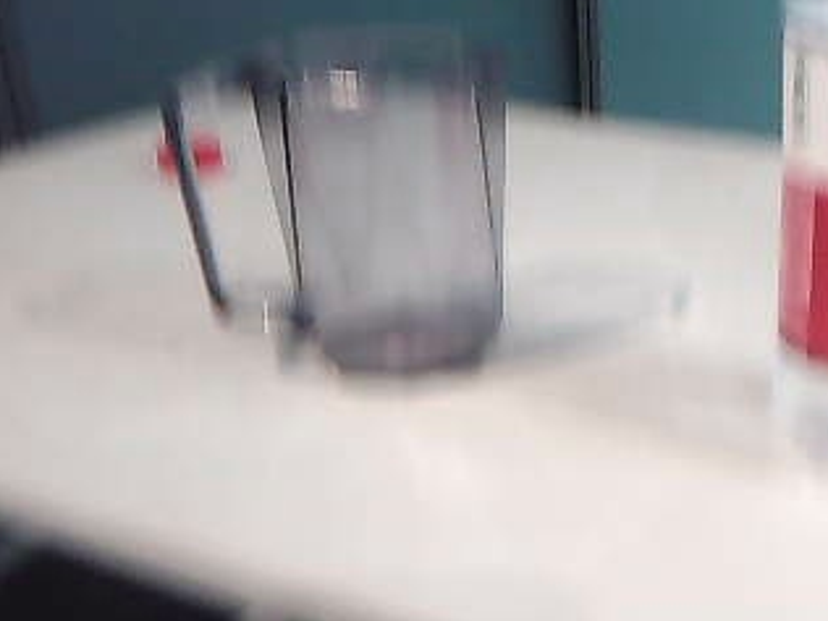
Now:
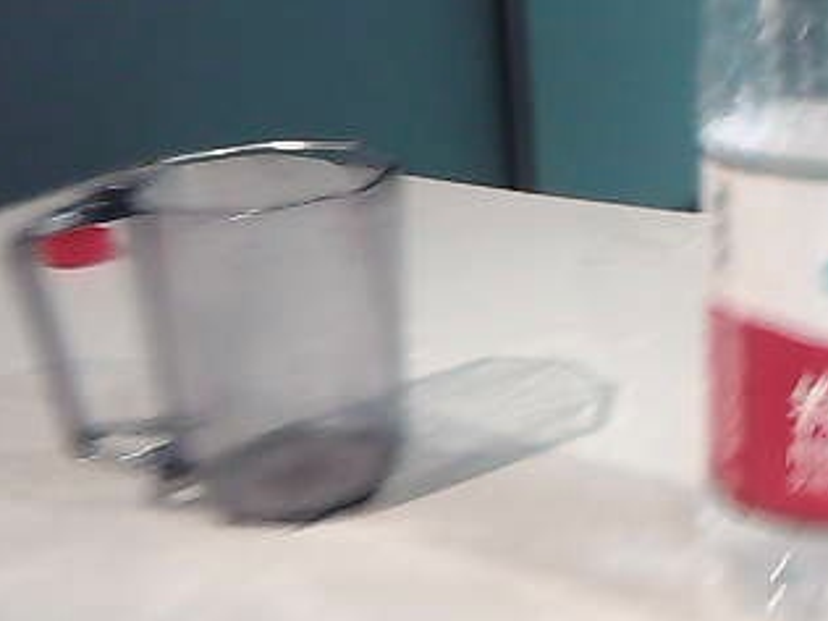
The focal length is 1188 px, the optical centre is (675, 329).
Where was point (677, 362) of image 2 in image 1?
[748, 268]
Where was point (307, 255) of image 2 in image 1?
[427, 136]
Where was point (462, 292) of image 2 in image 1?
[547, 207]
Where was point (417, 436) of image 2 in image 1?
[514, 320]
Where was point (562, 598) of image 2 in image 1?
[646, 447]
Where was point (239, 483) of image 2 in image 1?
[361, 342]
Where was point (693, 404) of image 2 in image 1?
[763, 301]
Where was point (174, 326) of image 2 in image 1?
[311, 194]
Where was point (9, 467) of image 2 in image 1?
[150, 335]
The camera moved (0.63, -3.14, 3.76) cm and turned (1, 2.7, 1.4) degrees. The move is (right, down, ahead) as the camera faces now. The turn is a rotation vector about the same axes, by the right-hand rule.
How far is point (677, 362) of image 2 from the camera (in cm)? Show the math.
In image 1: (748, 268)
Lens distortion: small
Corrected for the turn = (748, 268) rotated by (-1, -2.7, -1.4) degrees = (691, 288)
Shift in y = 288 - 362 = -74 px
Pixels from centre = 288 - 329 = -41 px
Depth = (focal length * move down - pixels from centre * move ahead) / shift = (1188 * (-3.14) - (-41) * 3.76) / (-74) = (-3730.32 - (-154.16)) / (-74) = -3576.16 / (-74) = 48.3 cm
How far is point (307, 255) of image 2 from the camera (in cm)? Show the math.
In image 1: (427, 136)
Lens distortion: small
Corrected for the turn = (427, 136) rotated by (-1, -2.7, -1.4) degrees = (364, 162)
Shift in y = 162 - 255 = -93 px
Pixels from centre = 162 - 329 = -167 px
Depth = (focal length * move down - pixels from centre * move ahead) / shift = (1188 * (-3.14) - (-167) * 3.76) / (-93) = (-3730.32 - (-627.92)) / (-93) = -3102.4 / (-93) = 33.4 cm
